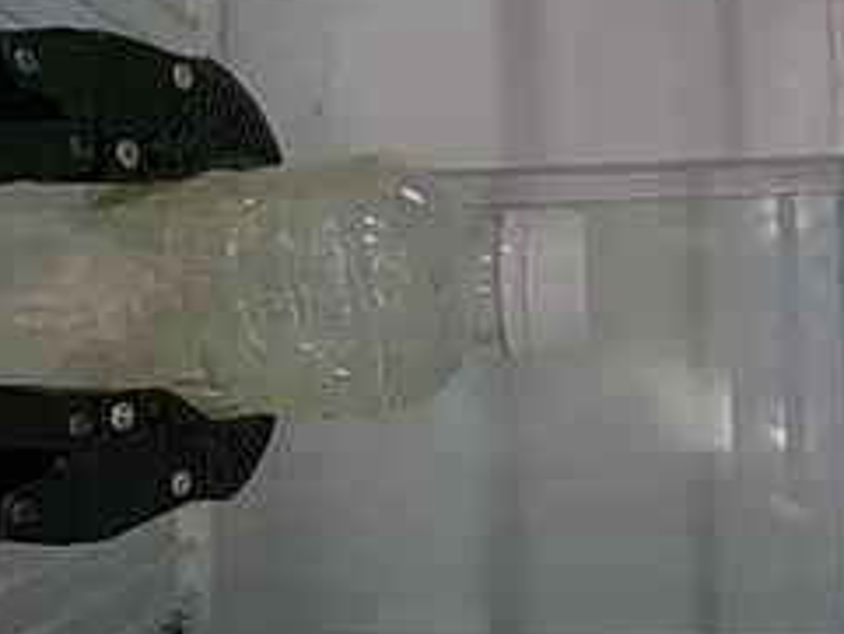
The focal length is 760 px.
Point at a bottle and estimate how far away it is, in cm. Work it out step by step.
Pixel: (285, 292)
Endpoints: (196, 180), (196, 404)
Size in pixels = 404 − 180 = 224 px
True size ≈ 4.5 cm
Depth = focal length × true size / size in pixels = 760 × 4.5 / 224 = 15.3 cm
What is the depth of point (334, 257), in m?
0.145
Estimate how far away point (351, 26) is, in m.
0.305
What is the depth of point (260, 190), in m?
0.150
